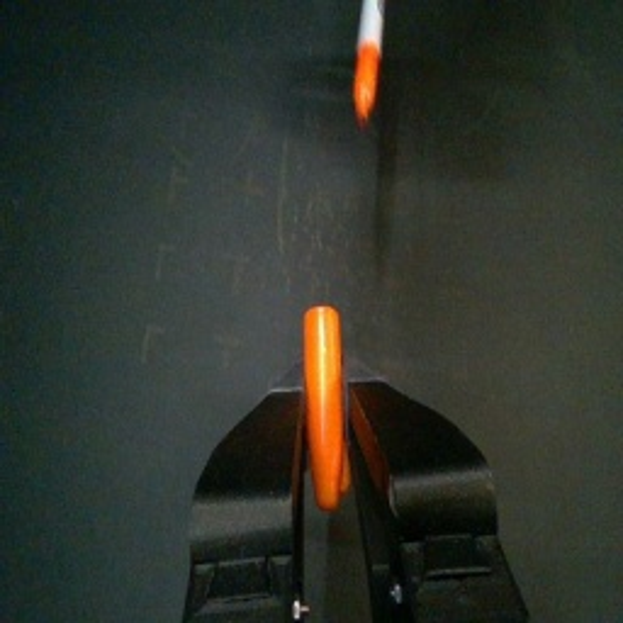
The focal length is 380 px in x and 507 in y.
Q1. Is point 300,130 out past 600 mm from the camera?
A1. no

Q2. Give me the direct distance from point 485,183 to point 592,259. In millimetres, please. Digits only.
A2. 74

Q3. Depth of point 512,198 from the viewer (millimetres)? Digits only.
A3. 243

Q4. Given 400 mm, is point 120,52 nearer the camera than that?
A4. yes

